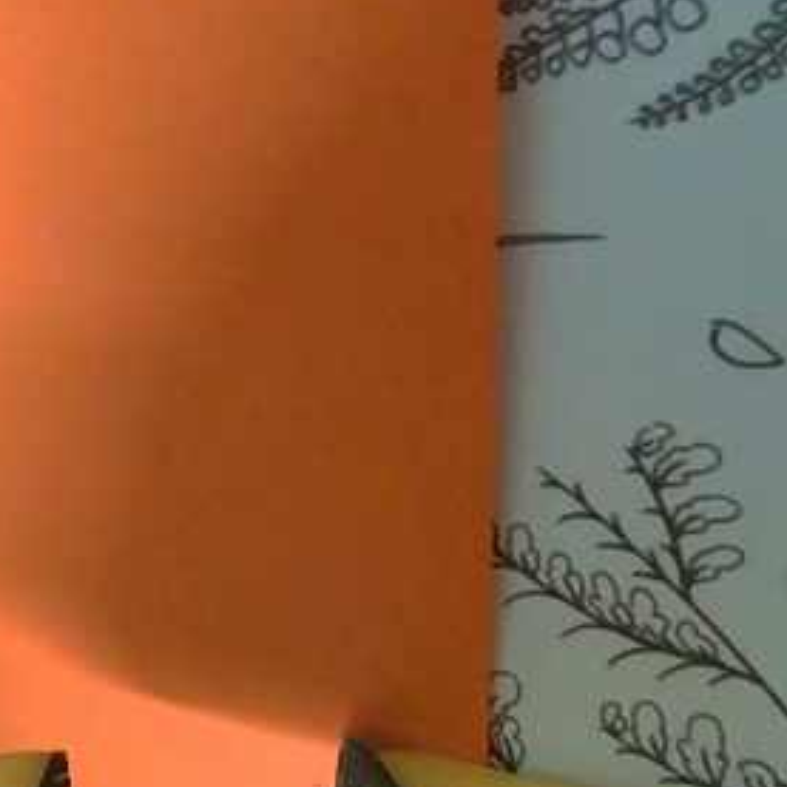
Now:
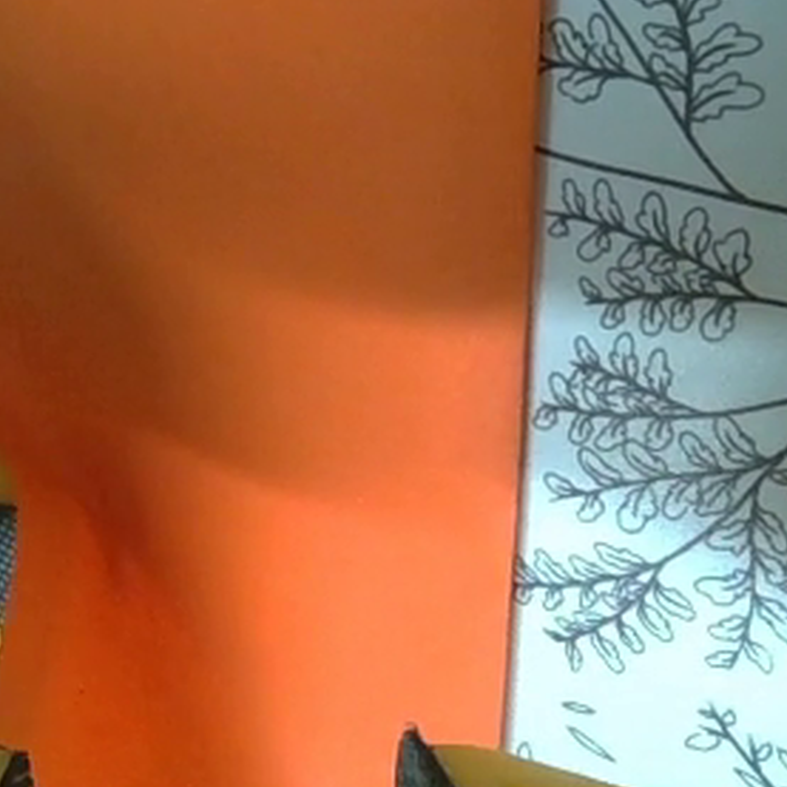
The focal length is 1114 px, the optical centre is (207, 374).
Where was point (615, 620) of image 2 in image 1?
out of view
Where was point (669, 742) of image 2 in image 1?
out of view
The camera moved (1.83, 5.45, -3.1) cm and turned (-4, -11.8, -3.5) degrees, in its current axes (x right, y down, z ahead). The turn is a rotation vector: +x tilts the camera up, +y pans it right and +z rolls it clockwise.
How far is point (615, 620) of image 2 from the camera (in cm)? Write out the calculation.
Match in image 1: out of view, so can't triangulate
Depth ≈ 11.4 cm
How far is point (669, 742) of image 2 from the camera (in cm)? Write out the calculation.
Match in image 1: out of view, so can't triangulate
Depth ≈ 11.5 cm
